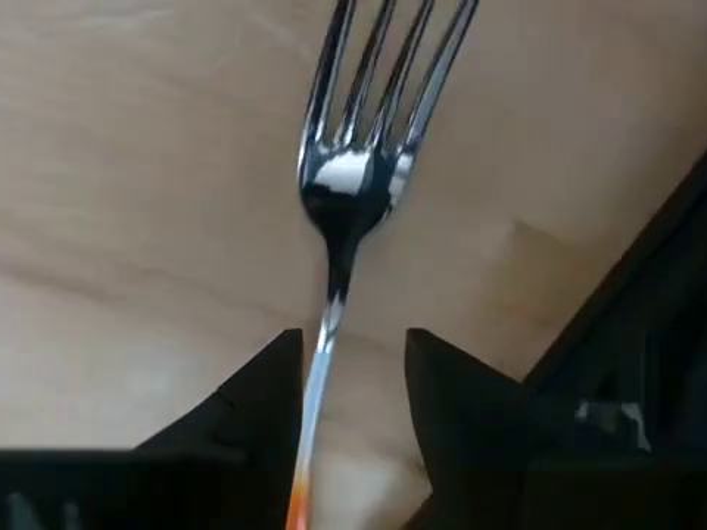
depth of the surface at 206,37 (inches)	3.3
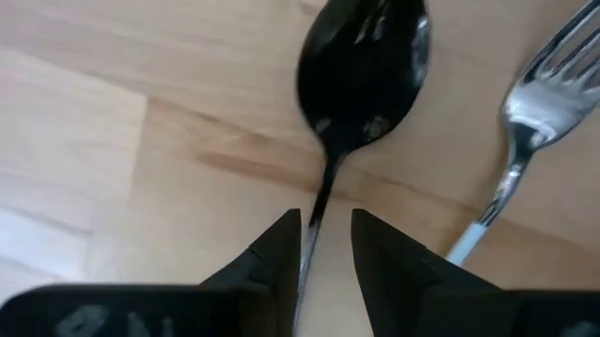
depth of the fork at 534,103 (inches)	3.7
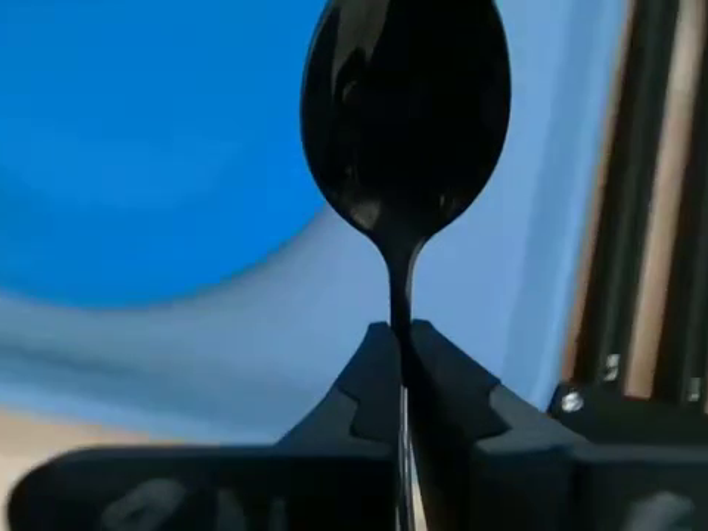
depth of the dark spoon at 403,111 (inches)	3.5
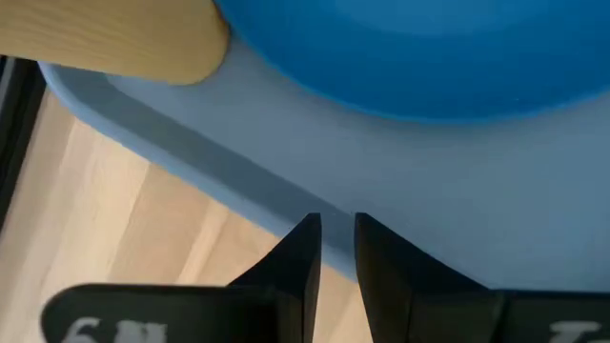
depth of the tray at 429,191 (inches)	5.7
